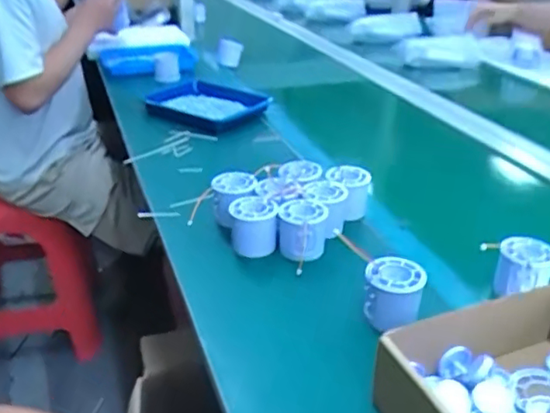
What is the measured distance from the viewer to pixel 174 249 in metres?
0.651

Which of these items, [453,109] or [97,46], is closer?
[453,109]

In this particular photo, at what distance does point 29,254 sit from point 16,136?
0.609 m

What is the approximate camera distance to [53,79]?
1.256 meters

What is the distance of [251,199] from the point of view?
661mm

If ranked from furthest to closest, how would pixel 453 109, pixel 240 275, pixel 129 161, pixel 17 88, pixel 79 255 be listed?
1. pixel 79 255
2. pixel 453 109
3. pixel 17 88
4. pixel 129 161
5. pixel 240 275

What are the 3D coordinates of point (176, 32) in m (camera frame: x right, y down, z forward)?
(-0.259, -0.456, 1.498)

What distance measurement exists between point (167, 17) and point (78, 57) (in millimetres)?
379

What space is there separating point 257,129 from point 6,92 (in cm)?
46.1

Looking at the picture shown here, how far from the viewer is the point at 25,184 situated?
1185mm

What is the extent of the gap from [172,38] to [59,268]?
66.8 centimetres

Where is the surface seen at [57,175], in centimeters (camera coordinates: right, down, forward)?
(-45.5, -6.4, 119.4)

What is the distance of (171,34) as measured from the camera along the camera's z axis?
152.3 centimetres

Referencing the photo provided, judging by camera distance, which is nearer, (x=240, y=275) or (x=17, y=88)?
(x=240, y=275)

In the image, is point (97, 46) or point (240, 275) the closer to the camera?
point (240, 275)

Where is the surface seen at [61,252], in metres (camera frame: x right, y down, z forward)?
(-0.528, 0.114, 1.408)

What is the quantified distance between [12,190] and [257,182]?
72.6cm

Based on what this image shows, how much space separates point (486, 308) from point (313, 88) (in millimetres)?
1038

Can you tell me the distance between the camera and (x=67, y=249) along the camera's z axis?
4.633ft

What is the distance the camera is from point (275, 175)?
71.9cm

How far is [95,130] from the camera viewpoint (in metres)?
1.300

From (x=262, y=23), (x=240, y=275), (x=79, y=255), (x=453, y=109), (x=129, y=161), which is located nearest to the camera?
(x=240, y=275)

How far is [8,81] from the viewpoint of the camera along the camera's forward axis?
1.029 metres
